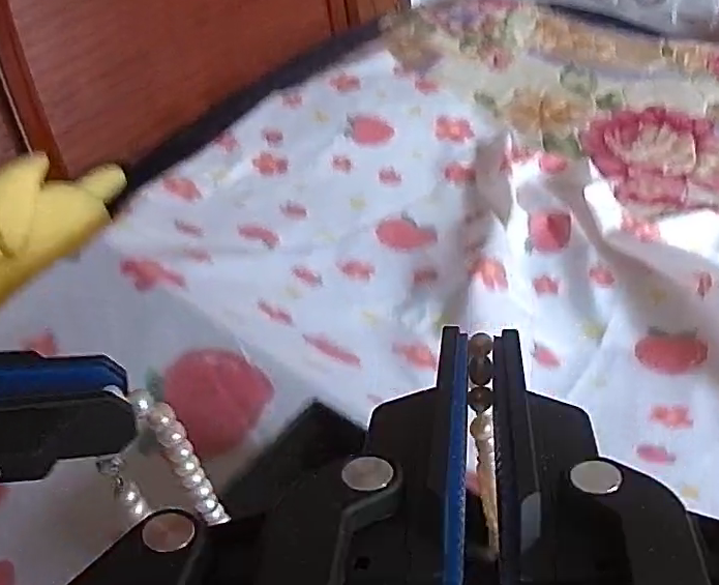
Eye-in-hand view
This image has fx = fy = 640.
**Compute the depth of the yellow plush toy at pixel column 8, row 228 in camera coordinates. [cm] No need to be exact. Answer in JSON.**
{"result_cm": 61}

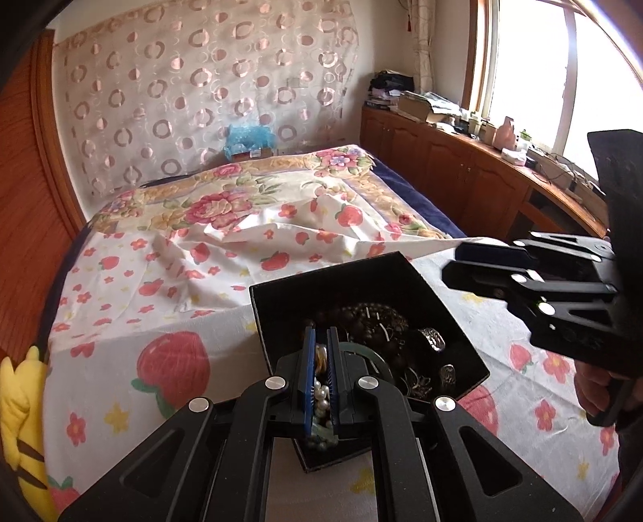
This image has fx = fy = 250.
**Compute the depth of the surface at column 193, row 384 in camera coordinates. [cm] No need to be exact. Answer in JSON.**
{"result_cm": 17}

